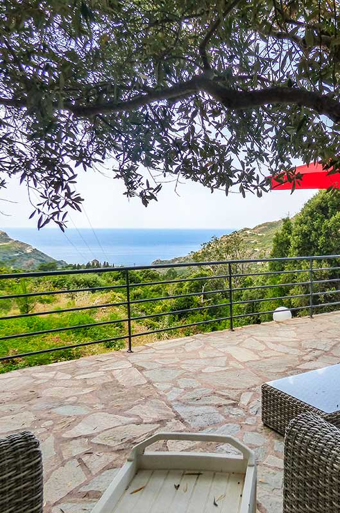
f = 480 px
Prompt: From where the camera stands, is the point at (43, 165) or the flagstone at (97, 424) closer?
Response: Closer: the point at (43, 165)

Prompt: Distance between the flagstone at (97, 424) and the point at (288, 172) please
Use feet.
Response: I get 8.2 ft.

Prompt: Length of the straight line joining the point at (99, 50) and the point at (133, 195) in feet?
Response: That's roughly 3.3 ft.

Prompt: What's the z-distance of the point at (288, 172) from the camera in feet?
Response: It's 10.9 ft away.

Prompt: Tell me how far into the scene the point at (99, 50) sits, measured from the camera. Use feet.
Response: Close to 10.6 ft.

